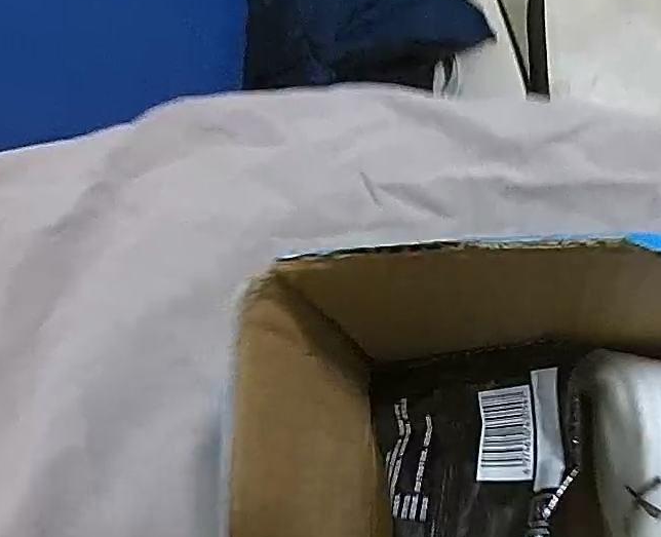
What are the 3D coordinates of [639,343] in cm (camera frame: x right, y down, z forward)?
(10.1, 2.2, 18.8)

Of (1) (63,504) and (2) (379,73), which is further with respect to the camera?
(2) (379,73)

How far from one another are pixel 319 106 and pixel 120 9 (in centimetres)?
33.5

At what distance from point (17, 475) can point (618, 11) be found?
28.45 inches

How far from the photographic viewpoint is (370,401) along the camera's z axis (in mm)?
236

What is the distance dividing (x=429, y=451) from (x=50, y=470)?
0.576 feet

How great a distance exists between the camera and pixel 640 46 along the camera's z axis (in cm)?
62.0

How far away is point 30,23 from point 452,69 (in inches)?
16.85

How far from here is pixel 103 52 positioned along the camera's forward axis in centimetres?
50.8

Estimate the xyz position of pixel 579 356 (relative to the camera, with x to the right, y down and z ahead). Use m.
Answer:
(0.080, 0.027, 0.191)

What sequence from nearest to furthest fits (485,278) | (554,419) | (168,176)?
(485,278)
(554,419)
(168,176)

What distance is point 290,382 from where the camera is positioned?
170 mm

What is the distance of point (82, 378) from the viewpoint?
0.892ft

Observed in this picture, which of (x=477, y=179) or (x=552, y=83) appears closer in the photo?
(x=477, y=179)

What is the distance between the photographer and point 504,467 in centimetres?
19.0

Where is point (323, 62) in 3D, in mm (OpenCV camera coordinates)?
(-16, -214, 633)

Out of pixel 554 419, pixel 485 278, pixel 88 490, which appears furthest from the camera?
pixel 88 490

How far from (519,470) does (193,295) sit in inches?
6.21

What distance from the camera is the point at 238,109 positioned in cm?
30.4

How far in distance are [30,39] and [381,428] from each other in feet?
1.410

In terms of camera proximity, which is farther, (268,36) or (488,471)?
(268,36)

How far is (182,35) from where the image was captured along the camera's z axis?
578mm

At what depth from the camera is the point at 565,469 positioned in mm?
176
